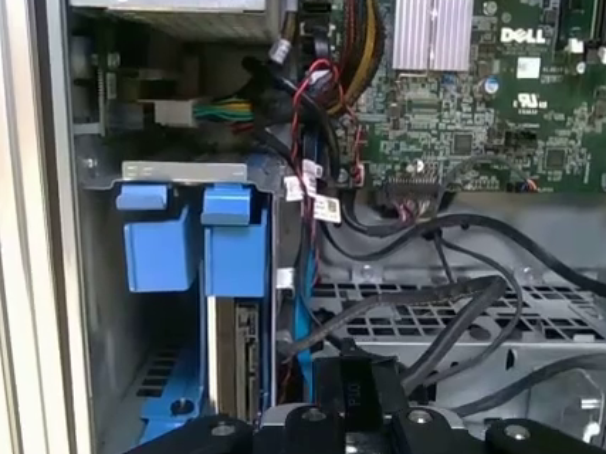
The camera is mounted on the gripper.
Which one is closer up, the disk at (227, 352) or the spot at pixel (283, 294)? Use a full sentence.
Comparing the disk at (227, 352) with the spot at pixel (283, 294), the nearer to the camera is the disk at (227, 352).

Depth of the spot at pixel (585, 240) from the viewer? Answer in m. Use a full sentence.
From where the picture was taken, the spot at pixel (585, 240) is about 0.365 m away.

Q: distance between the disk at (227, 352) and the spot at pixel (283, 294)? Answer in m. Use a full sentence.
The disk at (227, 352) and the spot at pixel (283, 294) are 0.056 m apart.

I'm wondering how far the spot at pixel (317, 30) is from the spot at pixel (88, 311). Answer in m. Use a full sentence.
Between the spot at pixel (88, 311) and the spot at pixel (317, 30), the distance is 0.180 m.

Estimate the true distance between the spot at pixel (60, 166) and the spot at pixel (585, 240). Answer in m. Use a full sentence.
The direct distance between the spot at pixel (60, 166) and the spot at pixel (585, 240) works out to 0.322 m.

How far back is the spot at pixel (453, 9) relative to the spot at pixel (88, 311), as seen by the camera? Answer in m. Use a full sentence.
Measured from the camera, the spot at pixel (453, 9) sits behind the spot at pixel (88, 311) by 0.097 m.

